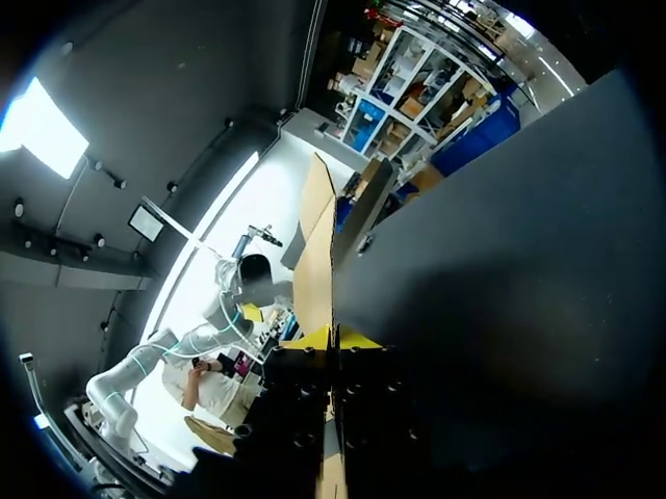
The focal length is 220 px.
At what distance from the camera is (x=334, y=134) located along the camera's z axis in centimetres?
343.6

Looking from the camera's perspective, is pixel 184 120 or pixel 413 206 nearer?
pixel 413 206

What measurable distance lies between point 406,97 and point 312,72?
2.027 metres

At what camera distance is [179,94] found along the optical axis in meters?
1.640

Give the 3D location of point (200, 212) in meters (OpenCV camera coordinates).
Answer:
(-2.219, -0.613, 3.077)

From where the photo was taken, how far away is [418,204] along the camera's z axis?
0.528 m

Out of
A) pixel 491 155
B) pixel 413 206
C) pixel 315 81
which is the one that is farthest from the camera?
pixel 315 81

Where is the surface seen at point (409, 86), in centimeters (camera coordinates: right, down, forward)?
(86.6, -190.9, 193.3)

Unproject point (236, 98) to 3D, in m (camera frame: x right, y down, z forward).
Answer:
(-1.646, -2.530, 2.735)

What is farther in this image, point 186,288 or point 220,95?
point 186,288

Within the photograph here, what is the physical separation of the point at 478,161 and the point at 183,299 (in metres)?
3.935

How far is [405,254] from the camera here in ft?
1.431

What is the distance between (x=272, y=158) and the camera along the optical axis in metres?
3.593

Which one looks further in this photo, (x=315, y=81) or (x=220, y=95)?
(x=315, y=81)

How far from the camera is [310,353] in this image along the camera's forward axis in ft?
0.271

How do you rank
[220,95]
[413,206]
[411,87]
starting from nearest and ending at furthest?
[413,206]
[411,87]
[220,95]

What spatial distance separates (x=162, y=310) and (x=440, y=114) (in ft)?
17.471

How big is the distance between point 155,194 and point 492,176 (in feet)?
12.527

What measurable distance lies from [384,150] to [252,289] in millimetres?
3158

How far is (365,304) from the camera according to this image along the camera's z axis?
472mm

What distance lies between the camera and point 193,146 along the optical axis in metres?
2.656

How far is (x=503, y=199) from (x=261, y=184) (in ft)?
12.248

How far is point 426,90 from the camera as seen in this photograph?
181.2 cm
